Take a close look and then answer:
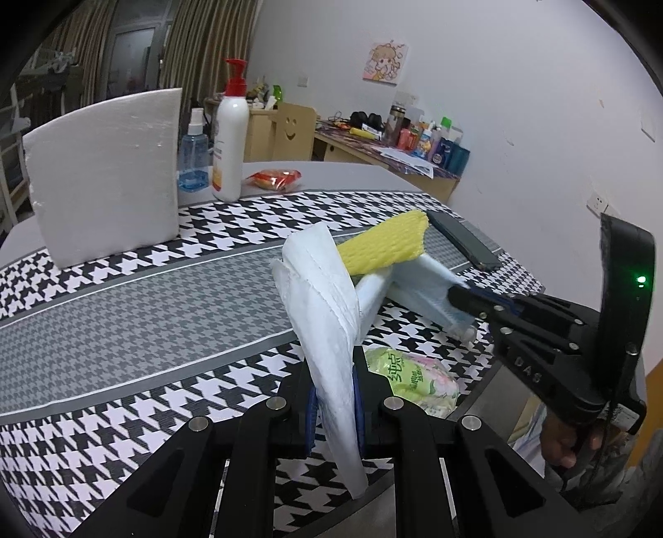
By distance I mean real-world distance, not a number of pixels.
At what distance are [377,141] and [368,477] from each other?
1278 millimetres

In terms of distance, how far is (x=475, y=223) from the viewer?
3.543ft

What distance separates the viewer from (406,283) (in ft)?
0.720

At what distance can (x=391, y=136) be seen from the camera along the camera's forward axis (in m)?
1.104

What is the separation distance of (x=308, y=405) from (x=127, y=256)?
0.254 m

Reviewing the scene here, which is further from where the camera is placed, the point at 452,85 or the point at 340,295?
the point at 452,85

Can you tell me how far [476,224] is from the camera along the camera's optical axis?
1.076 metres

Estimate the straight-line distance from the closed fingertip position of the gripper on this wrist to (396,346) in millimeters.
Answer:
95

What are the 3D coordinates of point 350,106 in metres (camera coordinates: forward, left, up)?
(1.429, -0.117, 1.250)

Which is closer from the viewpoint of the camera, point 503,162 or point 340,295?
point 340,295

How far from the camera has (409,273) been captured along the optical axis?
0.208 meters

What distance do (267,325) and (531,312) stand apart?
0.206 meters

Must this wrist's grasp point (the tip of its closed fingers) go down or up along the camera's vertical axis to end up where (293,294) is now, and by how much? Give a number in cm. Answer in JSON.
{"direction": "up", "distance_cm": 3.2}

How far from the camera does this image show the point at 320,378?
0.280 feet

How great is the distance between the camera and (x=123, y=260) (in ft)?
0.645

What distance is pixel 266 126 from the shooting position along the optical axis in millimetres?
1480

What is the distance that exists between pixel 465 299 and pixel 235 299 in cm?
18.5

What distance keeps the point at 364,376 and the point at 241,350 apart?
0.362 feet

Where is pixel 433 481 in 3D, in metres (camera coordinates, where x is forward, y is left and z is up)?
(0.045, -0.024, -0.046)

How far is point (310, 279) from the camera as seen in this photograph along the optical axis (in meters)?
0.114

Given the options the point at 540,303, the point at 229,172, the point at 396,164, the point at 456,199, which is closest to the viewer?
the point at 540,303

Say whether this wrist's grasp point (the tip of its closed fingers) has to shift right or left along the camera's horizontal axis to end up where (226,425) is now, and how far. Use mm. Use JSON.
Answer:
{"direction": "left", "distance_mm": 34}

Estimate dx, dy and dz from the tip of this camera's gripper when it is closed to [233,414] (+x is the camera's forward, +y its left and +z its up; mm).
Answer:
(4, 61, -43)

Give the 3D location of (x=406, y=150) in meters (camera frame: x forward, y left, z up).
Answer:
(1.099, -0.362, 0.685)

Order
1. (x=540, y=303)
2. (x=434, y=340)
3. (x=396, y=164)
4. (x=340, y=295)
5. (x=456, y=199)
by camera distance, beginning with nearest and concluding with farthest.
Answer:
(x=340, y=295), (x=540, y=303), (x=434, y=340), (x=396, y=164), (x=456, y=199)

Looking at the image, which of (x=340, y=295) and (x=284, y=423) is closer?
(x=284, y=423)

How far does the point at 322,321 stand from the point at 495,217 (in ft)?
4.016
